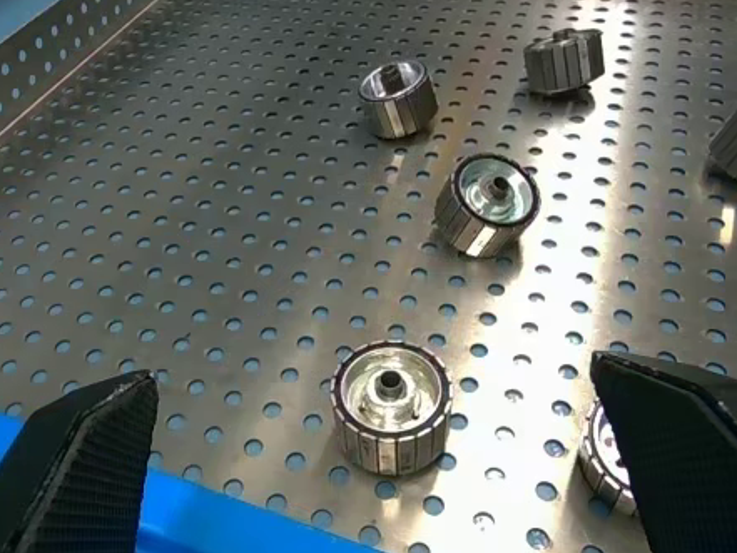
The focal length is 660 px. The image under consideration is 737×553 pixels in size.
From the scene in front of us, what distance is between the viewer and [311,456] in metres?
0.208

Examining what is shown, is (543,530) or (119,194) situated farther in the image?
(119,194)

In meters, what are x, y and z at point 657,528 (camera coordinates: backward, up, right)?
(-0.089, -0.034, 0.038)

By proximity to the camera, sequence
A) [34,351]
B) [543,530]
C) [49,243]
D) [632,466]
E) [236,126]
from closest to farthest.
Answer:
[632,466] → [543,530] → [34,351] → [49,243] → [236,126]

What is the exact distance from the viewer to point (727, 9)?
405 mm

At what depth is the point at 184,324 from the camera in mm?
250

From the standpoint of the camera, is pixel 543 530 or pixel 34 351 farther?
pixel 34 351

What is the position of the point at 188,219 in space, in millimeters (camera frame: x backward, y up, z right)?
(-297, 26, -83)

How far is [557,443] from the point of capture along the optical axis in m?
0.211

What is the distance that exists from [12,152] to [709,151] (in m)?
0.349

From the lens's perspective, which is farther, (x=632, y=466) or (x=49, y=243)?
(x=49, y=243)

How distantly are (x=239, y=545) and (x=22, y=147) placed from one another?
296 mm

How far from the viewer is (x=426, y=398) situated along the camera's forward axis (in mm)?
201

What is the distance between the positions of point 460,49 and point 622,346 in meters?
0.218

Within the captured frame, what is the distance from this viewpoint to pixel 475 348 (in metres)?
0.239

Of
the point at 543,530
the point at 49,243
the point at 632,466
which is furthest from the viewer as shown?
the point at 49,243

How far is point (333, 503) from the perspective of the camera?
0.196m

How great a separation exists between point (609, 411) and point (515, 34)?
1.110 feet

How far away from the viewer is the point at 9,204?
1.017 feet

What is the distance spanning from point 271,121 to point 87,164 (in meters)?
0.099

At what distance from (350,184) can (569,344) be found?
0.419 ft

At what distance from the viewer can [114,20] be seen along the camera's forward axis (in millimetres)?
411

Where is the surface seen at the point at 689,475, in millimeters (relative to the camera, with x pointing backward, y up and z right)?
(-81, -24, 39)
